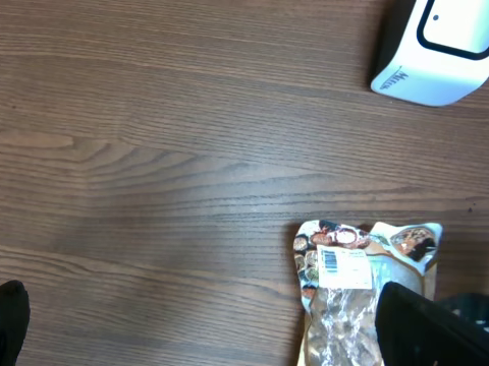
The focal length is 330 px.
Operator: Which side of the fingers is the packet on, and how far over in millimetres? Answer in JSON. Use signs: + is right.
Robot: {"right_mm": 154}
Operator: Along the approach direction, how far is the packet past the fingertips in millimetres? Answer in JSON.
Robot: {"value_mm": 198}
